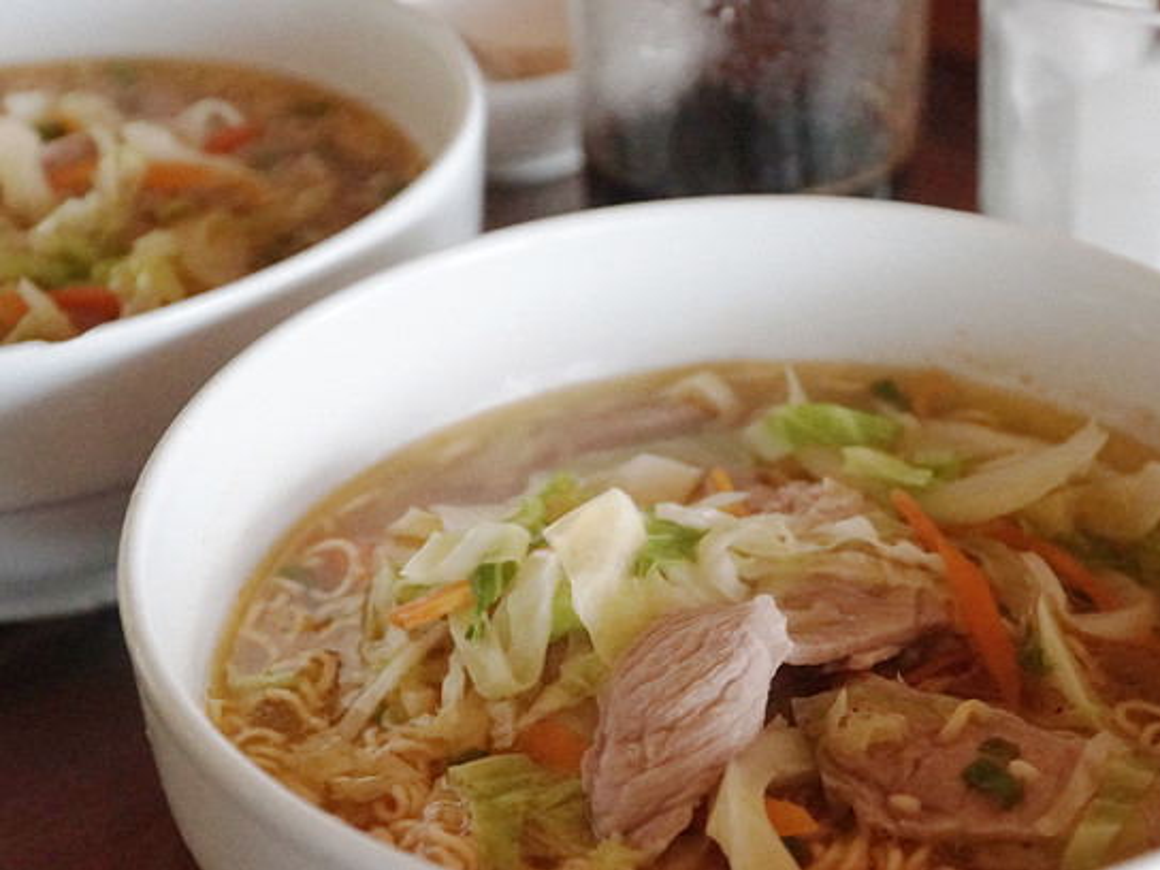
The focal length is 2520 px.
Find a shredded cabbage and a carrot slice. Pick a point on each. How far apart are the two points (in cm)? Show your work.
Shredded cabbage: at (755, 828), depth ~ 33.2 cm
Carrot slice: at (971, 602), depth ~ 37.6 cm
Gap across the image ~ 4.3 cm
Depth gap = 37.6 - 33.2 = 4.4 cm
Total distance = sqrt(gap across the image**2 + depth gap**2) = sqrt(4.3**2 + 4.4**2) = 6.2 cm
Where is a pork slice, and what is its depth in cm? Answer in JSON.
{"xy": [937, 758], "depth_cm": 34.6}
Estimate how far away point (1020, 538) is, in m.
0.396
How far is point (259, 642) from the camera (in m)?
0.385
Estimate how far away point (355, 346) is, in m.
0.405
